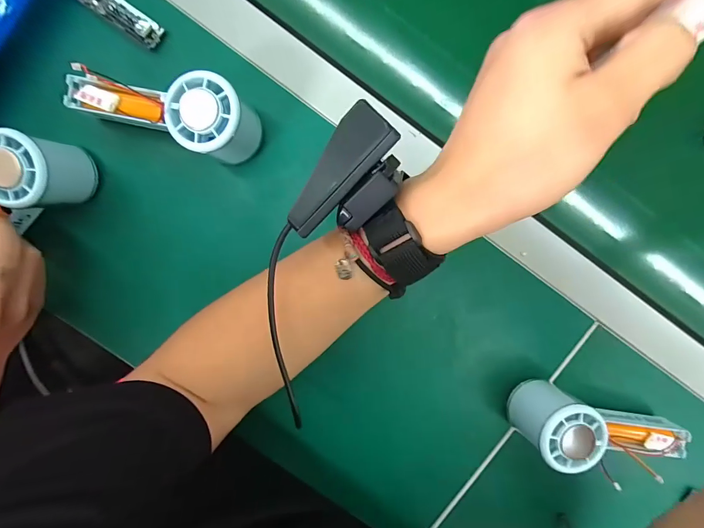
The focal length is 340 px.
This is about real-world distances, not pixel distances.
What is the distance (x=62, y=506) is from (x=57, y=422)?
0.194 ft

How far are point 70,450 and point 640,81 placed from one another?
0.308 m

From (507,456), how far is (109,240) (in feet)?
1.653

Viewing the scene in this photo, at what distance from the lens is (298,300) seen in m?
0.214

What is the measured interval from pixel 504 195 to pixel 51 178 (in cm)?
31.8

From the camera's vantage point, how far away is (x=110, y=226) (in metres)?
0.327

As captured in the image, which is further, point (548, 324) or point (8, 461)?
point (548, 324)

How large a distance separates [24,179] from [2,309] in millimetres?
97

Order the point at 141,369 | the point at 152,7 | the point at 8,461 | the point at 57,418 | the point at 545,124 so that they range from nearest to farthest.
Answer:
the point at 545,124, the point at 8,461, the point at 57,418, the point at 141,369, the point at 152,7

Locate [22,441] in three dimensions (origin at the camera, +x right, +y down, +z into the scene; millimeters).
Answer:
(-176, 95, 183)

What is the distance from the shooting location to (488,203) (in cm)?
16.0

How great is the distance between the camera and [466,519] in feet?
1.327

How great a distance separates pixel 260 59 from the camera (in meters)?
0.309

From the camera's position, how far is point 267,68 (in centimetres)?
30.6

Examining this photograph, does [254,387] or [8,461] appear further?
[254,387]

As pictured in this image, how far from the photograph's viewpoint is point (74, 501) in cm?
15.7

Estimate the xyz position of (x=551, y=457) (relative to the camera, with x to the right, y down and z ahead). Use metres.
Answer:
(0.160, 0.155, 0.275)

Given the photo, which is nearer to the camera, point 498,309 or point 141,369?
point 141,369

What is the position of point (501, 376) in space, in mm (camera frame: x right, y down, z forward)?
(149, 111, 340)

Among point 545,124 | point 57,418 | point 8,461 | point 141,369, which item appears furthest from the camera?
point 141,369

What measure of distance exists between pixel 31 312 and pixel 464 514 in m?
0.488

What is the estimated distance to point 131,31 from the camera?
0.297m

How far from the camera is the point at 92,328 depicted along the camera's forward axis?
1.082 ft
